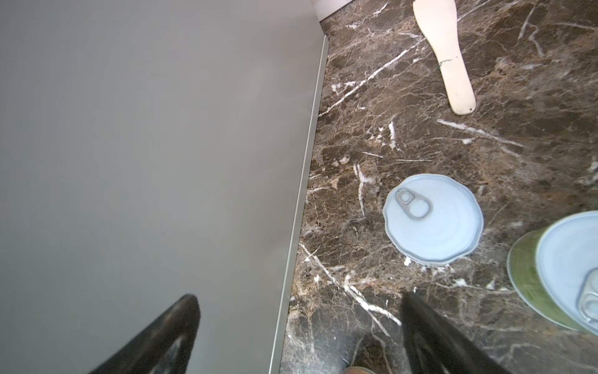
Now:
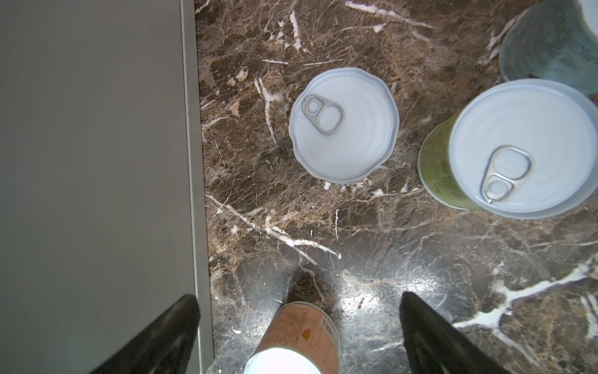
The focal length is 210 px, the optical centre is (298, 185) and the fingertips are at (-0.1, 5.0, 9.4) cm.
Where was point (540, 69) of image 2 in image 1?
out of view
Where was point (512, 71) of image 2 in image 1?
out of view
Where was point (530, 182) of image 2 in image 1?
out of view
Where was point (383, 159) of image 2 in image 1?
[467, 251]
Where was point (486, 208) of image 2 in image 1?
[588, 328]
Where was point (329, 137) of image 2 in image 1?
[418, 222]
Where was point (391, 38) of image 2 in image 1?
[479, 149]
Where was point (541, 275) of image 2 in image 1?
out of view
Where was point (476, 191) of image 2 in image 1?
[571, 306]
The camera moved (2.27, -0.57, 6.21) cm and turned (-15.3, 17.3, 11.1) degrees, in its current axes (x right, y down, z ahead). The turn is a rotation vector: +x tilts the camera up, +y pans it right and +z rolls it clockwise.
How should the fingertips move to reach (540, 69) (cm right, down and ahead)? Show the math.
Match in image 1: out of view, so can't triangulate
Estimated depth ≈ 14.7 cm
Right of the camera ≈ 17.0 cm
Down from the camera ≈ -7.6 cm
From the fingertips = (right, down, depth) - fingertips = (17.0, -7.6, 14.7) - (-0.1, 5.0, 9.4) = (17.1, -12.6, 5.3) cm
Between the fingers? no
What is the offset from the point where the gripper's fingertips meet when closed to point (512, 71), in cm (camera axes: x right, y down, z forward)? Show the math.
Match in image 1: out of view, so can't triangulate
Estimated depth ≈ 16.6 cm
Right of the camera ≈ 16.9 cm
Down from the camera ≈ -8.4 cm
From the fingertips = (right, down, depth) - fingertips = (16.9, -8.4, 16.6) - (-0.1, 5.0, 9.4) = (17.0, -13.4, 7.2) cm
Between the fingers? no
